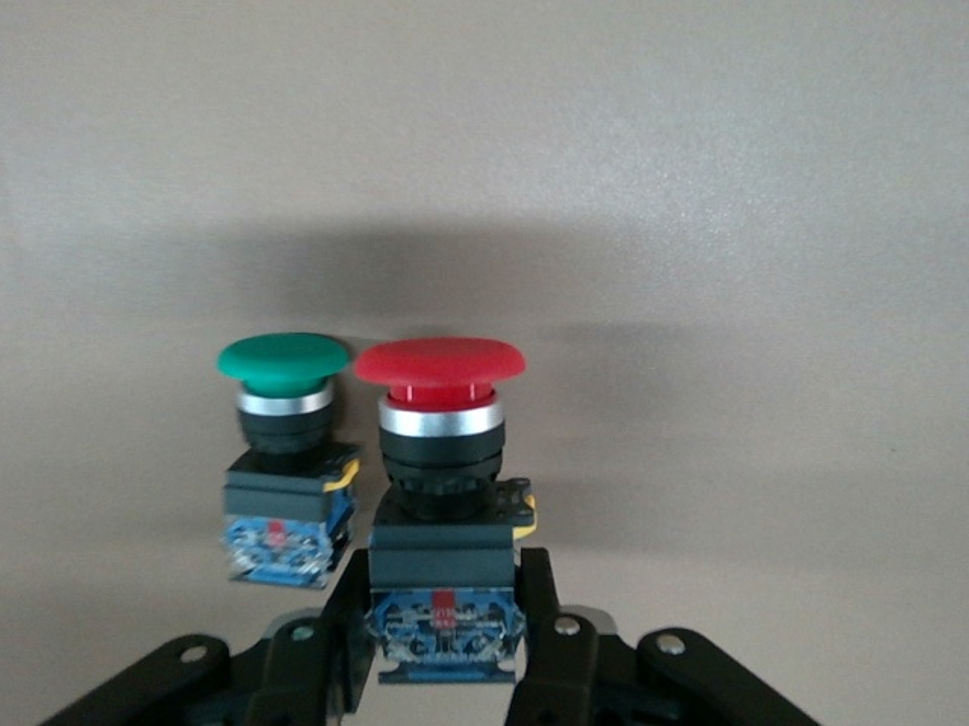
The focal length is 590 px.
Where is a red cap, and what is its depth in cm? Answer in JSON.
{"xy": [432, 374], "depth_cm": 13.0}
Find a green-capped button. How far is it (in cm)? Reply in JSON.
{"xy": [277, 363], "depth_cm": 17.5}
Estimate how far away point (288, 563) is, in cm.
18.9
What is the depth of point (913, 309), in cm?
18.1
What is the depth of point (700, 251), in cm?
18.2
